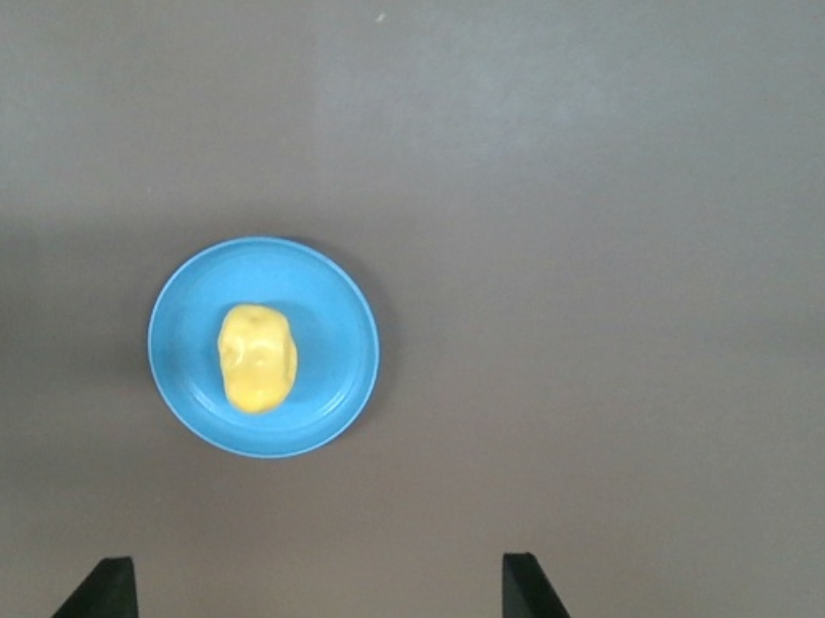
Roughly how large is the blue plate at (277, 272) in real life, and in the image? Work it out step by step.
True size ≈ 19.9 cm
Edges: (182, 265), (345, 428)
Size in the image = √((345 − 182)² + (428 − 265)²) = 231 px
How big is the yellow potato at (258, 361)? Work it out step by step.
True size ≈ 9.0 cm
Edges: (251, 305), (266, 411)
Size in the image = √((266 − 251)² + (411 − 305)²) = 107 px
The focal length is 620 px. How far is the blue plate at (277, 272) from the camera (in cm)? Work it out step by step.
Depth = focal length × true size ÷ size in the image = 620 × 19.9 ÷ 231 = 53.4 cm
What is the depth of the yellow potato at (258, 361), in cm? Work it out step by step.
Depth = focal length × true size ÷ size in the image = 620 × 9.0 ÷ 107 = 52.1 cm
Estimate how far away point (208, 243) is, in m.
0.532
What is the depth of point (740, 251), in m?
0.522
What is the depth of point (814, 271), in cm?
52.5
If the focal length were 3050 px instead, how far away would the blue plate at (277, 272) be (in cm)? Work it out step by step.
Depth = focal length × true size ÷ size in the image = 3050 × 19.9 ÷ 231 = 262.7 cm
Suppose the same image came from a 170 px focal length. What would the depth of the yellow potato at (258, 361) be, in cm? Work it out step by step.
Depth = focal length × true size ÷ size in the image = 170 × 9.0 ÷ 107 = 14.3 cm
